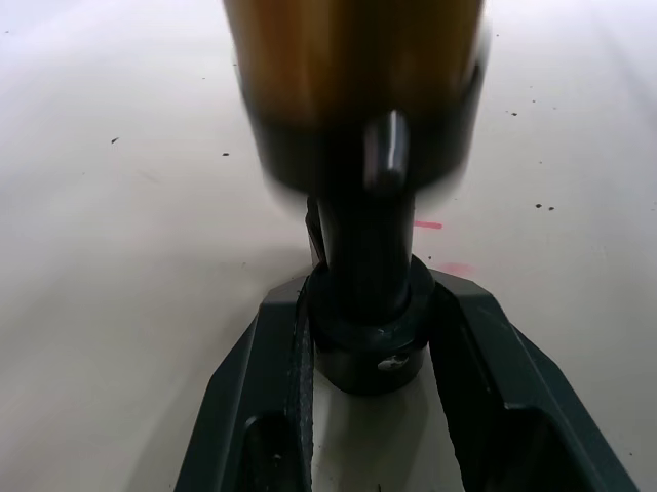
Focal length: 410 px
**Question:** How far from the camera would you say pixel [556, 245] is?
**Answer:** About 12.1 centimetres from the camera.

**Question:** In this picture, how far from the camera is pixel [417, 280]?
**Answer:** 8.4 centimetres, roughly.

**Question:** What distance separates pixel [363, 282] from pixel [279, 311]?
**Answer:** That's roughly 1.7 centimetres.

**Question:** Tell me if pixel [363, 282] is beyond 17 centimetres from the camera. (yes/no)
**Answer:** No.

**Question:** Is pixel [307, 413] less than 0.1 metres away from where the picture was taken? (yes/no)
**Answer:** Yes.

